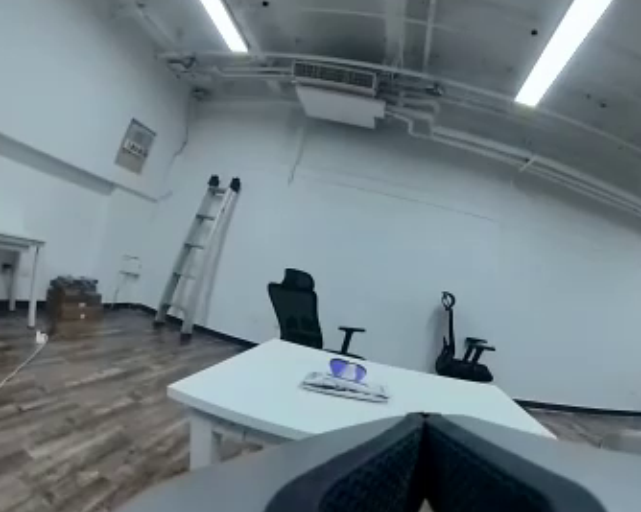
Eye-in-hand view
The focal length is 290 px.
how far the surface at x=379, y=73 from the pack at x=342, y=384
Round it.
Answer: Roughly 2.88 metres.
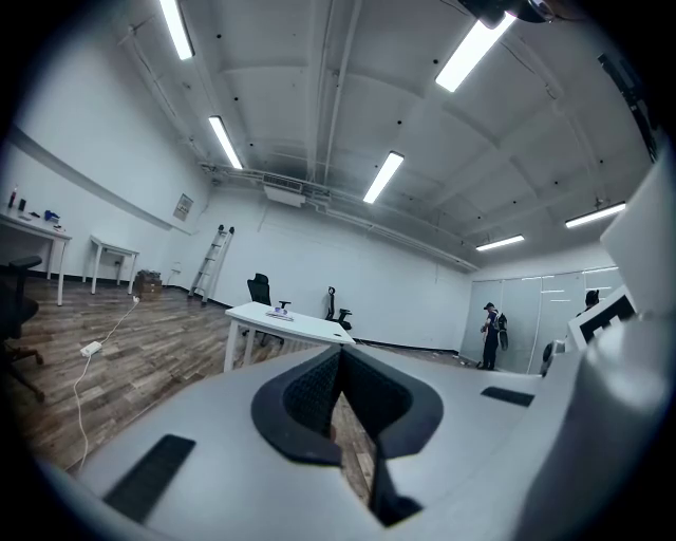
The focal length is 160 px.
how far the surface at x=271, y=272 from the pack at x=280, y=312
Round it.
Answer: Roughly 2.61 metres.
